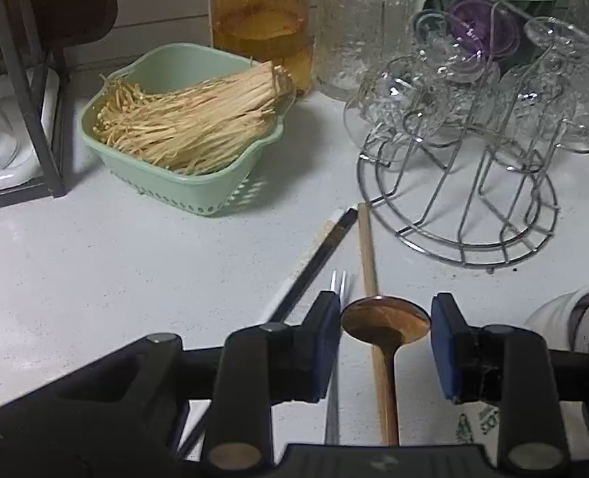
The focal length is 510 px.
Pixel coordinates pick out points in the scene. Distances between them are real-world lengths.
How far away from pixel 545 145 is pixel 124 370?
0.440 m

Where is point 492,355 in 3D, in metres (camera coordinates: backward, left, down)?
(-0.103, -0.041, 0.026)

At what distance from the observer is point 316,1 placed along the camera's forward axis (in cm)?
40.3

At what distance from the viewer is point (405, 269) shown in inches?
13.74

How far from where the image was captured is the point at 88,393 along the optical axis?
0.273ft

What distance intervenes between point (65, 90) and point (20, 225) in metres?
0.161

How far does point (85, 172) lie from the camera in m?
0.394

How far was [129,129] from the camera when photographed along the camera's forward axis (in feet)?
1.160

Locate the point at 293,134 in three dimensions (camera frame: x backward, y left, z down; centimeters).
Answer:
(-43.2, 0.2, -8.8)

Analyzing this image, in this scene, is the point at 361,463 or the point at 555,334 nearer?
the point at 361,463

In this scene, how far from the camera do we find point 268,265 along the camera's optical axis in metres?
0.349

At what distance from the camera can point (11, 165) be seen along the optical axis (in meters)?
0.380

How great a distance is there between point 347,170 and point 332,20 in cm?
13.0

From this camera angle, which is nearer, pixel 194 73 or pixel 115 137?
pixel 115 137

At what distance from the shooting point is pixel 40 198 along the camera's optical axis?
1.230 ft

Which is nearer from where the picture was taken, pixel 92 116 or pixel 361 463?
pixel 361 463

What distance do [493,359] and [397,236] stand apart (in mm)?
265

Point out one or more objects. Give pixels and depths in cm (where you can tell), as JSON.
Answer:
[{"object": "copper-coloured spoon", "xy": [384, 319], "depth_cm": 16.1}, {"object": "fork", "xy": [340, 287]}, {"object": "black-and-white chopstick", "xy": [313, 266], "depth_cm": 34.8}, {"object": "wooden chopstick", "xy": [366, 248], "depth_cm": 35.7}]
